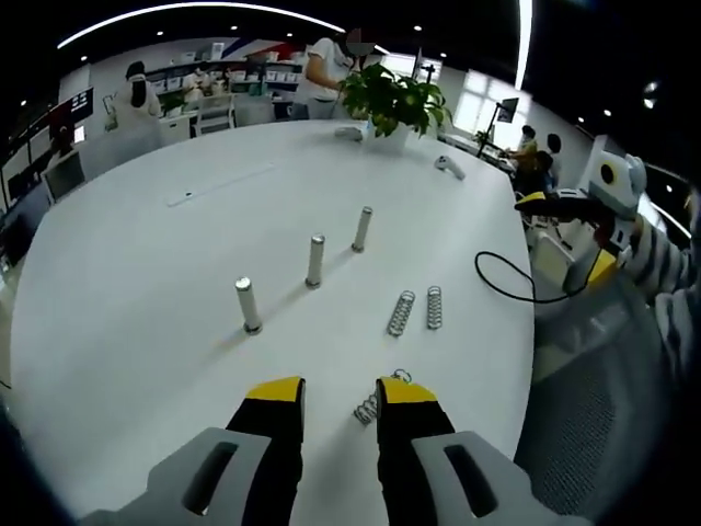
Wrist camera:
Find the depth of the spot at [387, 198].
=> Roughly 0.426 m
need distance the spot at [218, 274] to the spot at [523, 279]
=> Roughly 0.458 m
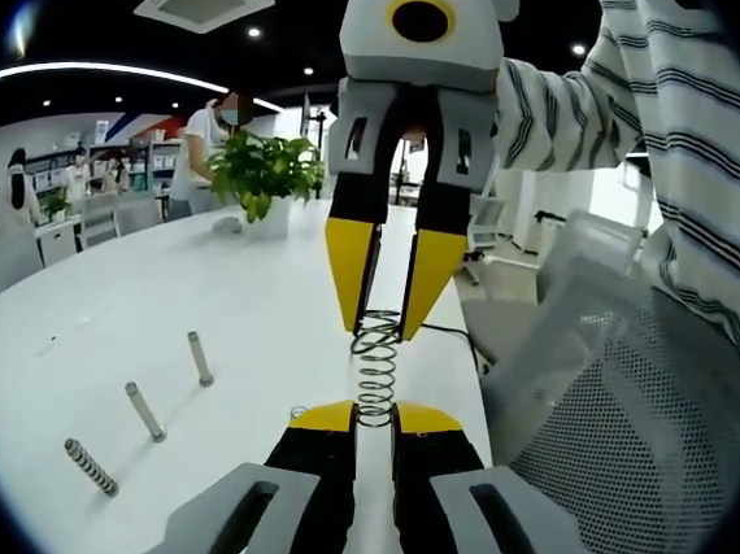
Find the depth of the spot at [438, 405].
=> Roughly 0.235 m
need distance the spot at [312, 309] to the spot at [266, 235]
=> Roughly 0.462 m
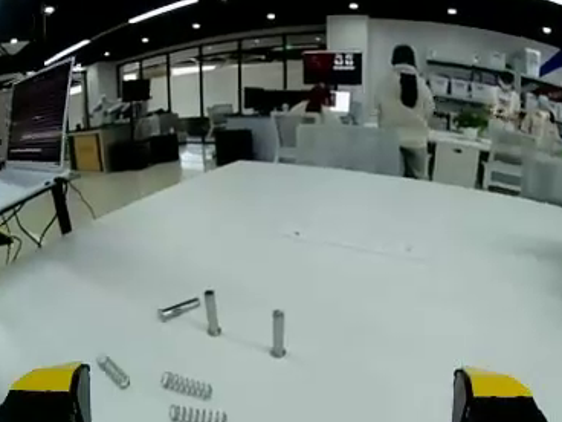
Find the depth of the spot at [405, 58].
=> Roughly 2.192 m
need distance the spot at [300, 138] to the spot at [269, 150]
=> Roughly 3.412 m
